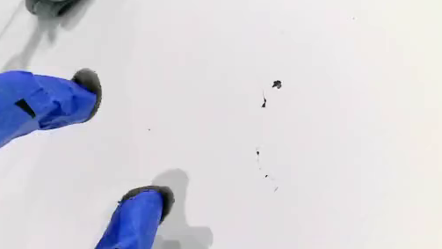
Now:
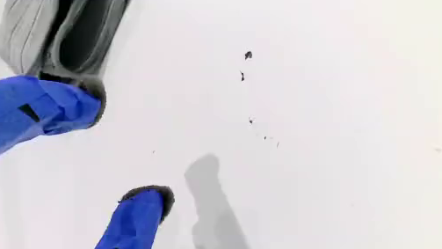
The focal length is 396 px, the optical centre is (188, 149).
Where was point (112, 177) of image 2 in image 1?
[99, 136]
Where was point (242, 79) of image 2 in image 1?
[263, 106]
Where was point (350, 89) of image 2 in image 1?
[362, 169]
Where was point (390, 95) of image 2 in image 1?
[396, 194]
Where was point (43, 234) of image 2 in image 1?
[8, 157]
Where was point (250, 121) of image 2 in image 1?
[257, 153]
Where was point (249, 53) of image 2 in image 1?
[279, 82]
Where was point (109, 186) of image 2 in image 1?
[92, 144]
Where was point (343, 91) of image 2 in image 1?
[354, 169]
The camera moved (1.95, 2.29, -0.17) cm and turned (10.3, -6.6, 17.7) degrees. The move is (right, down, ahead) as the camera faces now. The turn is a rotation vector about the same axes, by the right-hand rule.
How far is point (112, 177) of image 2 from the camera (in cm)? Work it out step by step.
Same point in image 1: (99, 136)
Lens distortion: small
With the camera's turn undone = (99, 136) rotated by (-10.3, 6.6, -17.7) degrees = (156, 227)
Disparity in y = 227 - 177 = 50 px
Pixels from centre = 227 - 149 = 78 px
Depth = (focal length * move down - pixels from centre * move ahead) / disparity = (396 * 2.29 - 78 * (-0.17)) / 50 = (906.84 - (-13.26)) / 50 = 920.1 / 50 = 18.4 cm
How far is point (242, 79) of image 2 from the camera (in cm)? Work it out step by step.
Same point in image 1: (263, 106)
Lens distortion: small
With the camera's turn undone = (263, 106) rotated by (-10.3, 6.6, -17.7) degrees = (304, 148)
Disparity in y = 148 - 79 = 69 px
Pixels from centre = 148 - 149 = -1 px
Depth = (focal length * move down - pixels from centre * move ahead) / disparity = (396 * 2.29 - (-1) * (-0.17)) / 69 = (906.84 - 0.17) / 69 = 906.67 / 69 = 13.1 cm
